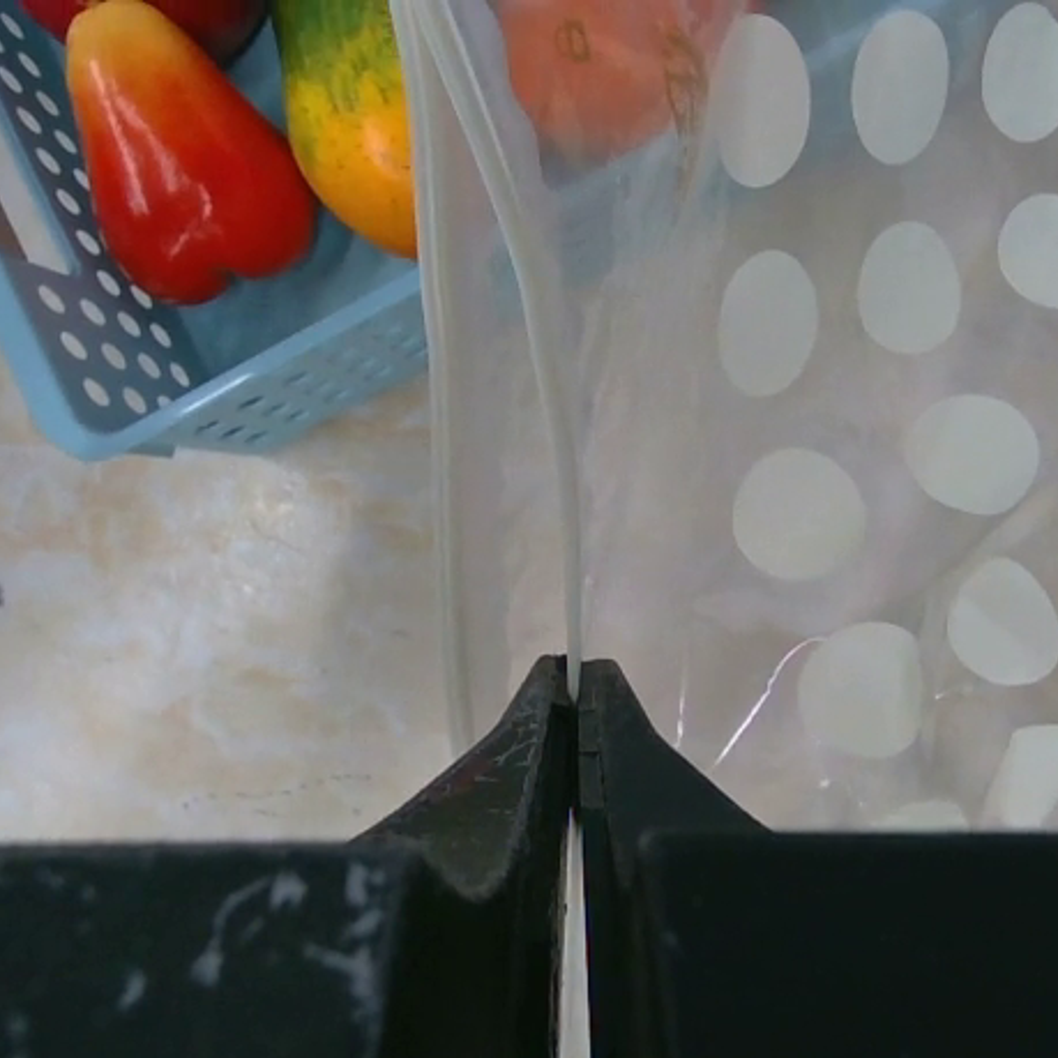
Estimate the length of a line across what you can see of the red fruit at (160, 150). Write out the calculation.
True size ≈ 5.2 cm
Edges: (90, 184), (253, 106)
Size in the image = sqrt((253 - 90)^2 + (184 - 106)^2) = 181 px
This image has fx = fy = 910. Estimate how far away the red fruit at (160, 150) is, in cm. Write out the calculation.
Depth = focal length * true size / size in the image = 910 * 5.2 / 181 = 26.1 cm
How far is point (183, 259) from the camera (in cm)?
26.5
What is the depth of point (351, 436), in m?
0.31
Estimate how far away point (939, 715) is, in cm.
28.7
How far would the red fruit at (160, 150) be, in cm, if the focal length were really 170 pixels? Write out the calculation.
Depth = focal length * true size / size in the image = 170 * 5.2 / 181 = 4.9 cm
